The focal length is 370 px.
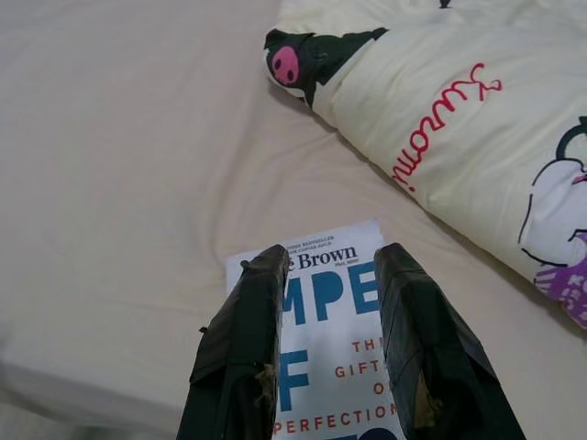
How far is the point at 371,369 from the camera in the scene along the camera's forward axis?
0.262 m

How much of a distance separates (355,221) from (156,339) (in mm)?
212

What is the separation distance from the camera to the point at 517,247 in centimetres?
28.6

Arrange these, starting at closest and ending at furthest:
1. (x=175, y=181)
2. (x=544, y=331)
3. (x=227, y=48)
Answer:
(x=544, y=331) → (x=175, y=181) → (x=227, y=48)

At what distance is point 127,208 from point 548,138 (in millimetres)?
395

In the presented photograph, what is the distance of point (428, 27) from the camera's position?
37.0cm

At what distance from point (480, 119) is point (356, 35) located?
0.151 m

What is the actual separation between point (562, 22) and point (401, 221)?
1.184 feet

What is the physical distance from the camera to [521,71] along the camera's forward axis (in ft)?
1.064

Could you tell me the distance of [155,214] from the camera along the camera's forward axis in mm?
382

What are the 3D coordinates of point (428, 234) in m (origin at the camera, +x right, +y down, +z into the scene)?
(0.129, 0.020, 0.357)

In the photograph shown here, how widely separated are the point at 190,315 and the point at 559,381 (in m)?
0.298

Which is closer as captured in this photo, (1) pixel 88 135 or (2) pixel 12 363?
(2) pixel 12 363

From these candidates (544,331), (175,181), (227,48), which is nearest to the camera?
(544,331)

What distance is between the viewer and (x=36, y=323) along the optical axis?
327 mm

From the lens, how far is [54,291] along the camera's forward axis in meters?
0.341

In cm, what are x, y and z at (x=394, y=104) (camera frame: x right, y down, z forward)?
(9.3, -10.2, 34.4)

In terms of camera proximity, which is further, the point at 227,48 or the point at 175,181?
the point at 227,48

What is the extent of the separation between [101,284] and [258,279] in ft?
1.043

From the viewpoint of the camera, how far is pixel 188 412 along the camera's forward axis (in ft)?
0.198

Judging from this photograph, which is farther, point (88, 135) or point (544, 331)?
point (88, 135)

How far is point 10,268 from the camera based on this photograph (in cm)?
35.7

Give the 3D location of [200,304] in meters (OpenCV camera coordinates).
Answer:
(-0.085, 0.081, 0.327)
